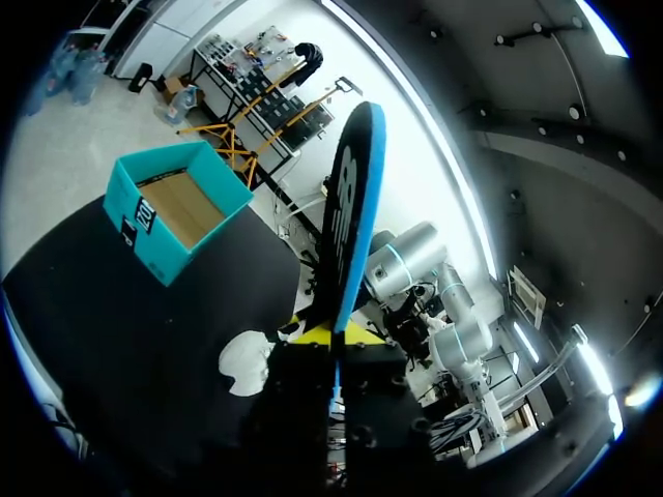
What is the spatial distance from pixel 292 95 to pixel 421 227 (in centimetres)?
288.4

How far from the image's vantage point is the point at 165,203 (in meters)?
0.50

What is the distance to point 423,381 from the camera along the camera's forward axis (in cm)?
401.4

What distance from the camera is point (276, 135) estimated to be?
2234 mm

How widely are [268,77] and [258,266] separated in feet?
8.83

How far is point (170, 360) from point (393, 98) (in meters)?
3.66

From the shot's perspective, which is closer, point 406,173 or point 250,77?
point 250,77

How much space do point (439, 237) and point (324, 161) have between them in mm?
2992

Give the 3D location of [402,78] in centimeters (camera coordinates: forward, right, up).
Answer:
(223.8, 90.1, 224.9)

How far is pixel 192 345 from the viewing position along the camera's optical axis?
1.226 ft

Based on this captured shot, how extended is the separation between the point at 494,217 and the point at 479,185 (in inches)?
31.28

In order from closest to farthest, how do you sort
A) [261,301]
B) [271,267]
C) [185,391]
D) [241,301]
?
[185,391], [241,301], [261,301], [271,267]

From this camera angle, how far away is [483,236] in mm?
3460

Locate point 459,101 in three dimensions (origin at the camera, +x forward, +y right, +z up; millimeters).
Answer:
(2430, 1893, 2176)

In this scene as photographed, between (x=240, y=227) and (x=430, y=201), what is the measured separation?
134.04 inches

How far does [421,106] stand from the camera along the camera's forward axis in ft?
7.99

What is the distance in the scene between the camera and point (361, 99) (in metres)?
2.71

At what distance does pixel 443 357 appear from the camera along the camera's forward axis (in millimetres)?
482

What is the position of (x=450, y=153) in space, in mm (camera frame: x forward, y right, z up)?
(2724, 1687, 1331)

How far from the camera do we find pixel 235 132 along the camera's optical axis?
2775 mm

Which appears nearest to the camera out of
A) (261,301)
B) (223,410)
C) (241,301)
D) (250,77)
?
(223,410)

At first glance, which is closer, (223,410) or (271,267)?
(223,410)

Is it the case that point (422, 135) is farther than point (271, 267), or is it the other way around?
point (422, 135)
